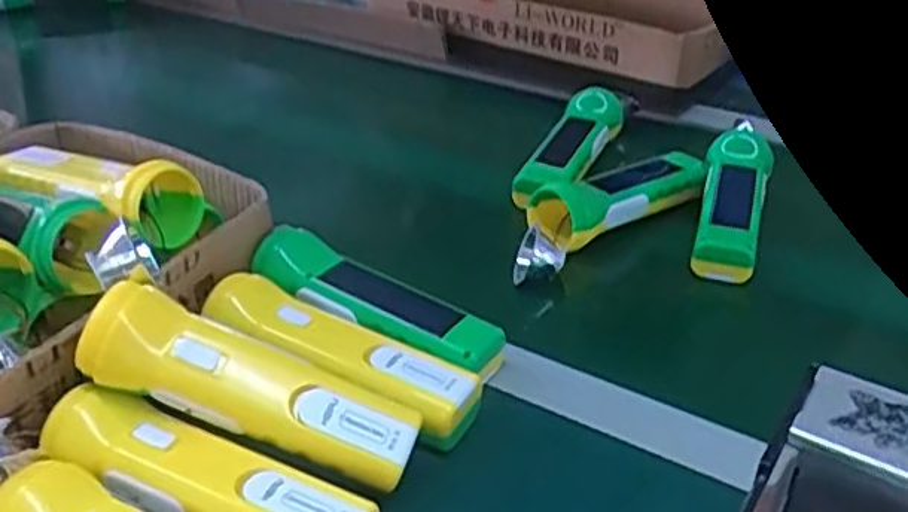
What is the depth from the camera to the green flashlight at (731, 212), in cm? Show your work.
Edge pixels: (747, 121), (718, 281)
Physical size parallel to the image plane: about 12.7 cm
Size in pixels = sqrt((747 - 718)^2 + (281 - 121)^2) = 163 px
Focal length: about 850 px
Depth = focal length * physical size / size in pixels = 850 * 12.7 / 163 = 66.2 cm
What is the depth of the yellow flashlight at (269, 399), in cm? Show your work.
Edge pixels: (87, 320), (415, 444)
Physical size parallel to the image plane: about 17.2 cm
Size in pixels = sqrt((415 - 87)^2 + (444 - 320)^2) = 351 px
Depth = focal length * physical size / size in pixels = 850 * 17.2 / 351 = 41.7 cm
